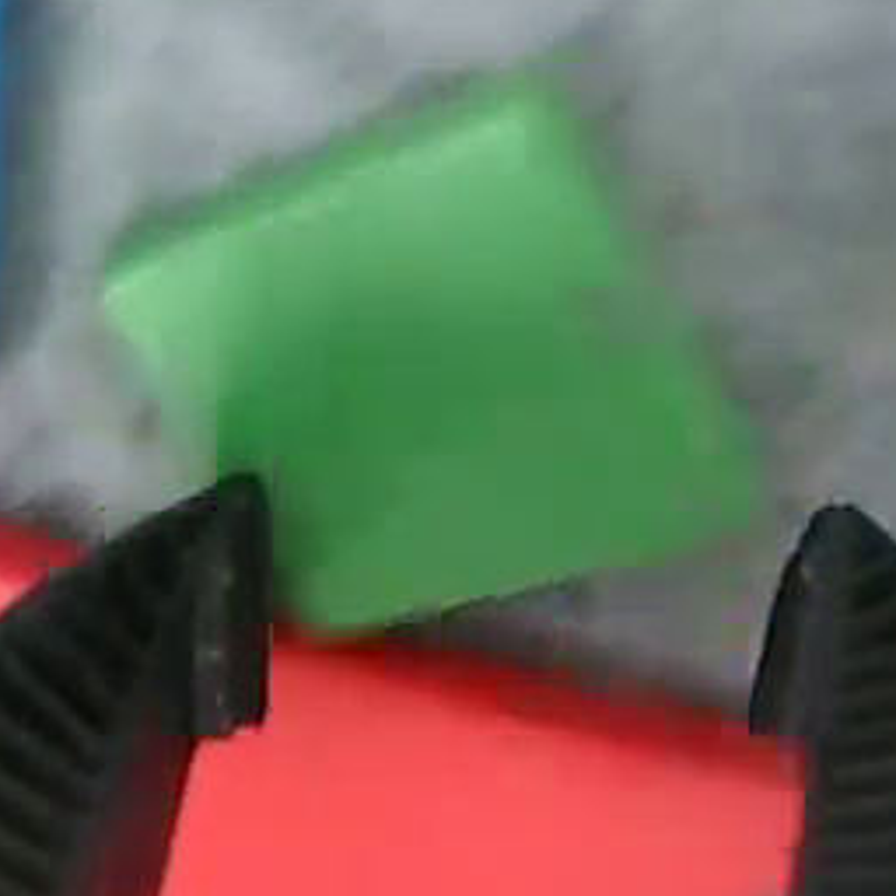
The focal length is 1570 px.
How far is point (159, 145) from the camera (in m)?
0.11
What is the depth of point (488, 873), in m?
0.12
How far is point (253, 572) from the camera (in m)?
0.11
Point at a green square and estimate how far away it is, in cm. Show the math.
Position in the image: (432, 344)
Edges: (318, 153), (534, 585)
Size in pixels = sqrt((534 - 318)^2 + (585 - 153)^2) = 483 px
Actual size: about 3.4 cm
Distance = focal length * actual size / size in pixels = 1570 * 3.4 / 483 = 11.1 cm
